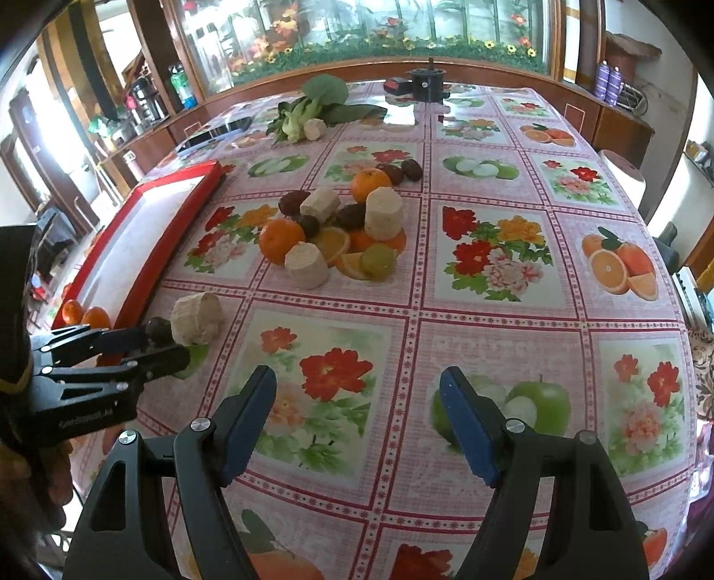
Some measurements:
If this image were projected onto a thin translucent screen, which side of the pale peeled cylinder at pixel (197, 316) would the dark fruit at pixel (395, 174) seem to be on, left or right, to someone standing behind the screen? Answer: left
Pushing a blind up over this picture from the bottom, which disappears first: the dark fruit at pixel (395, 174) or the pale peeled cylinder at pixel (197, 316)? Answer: the pale peeled cylinder
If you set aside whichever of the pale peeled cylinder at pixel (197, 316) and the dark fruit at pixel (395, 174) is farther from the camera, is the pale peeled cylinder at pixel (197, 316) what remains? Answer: yes
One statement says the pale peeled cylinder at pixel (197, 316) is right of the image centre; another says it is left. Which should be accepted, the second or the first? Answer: the second
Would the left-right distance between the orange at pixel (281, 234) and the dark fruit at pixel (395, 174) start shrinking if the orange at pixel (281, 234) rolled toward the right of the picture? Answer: yes
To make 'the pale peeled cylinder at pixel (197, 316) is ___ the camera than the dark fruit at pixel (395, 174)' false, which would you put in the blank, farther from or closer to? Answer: farther from
